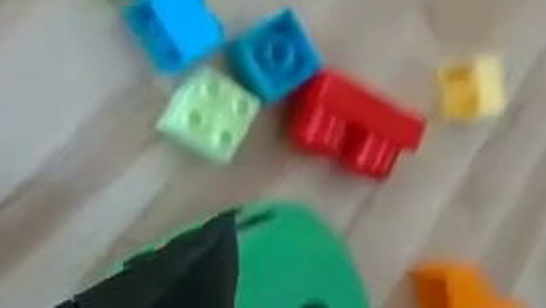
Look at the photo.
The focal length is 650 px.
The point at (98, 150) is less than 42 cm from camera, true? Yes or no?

Yes

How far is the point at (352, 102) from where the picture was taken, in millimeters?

303

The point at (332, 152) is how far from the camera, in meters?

0.31

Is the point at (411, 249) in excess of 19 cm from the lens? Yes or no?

Yes

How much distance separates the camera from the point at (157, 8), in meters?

0.26

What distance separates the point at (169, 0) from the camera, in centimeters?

27

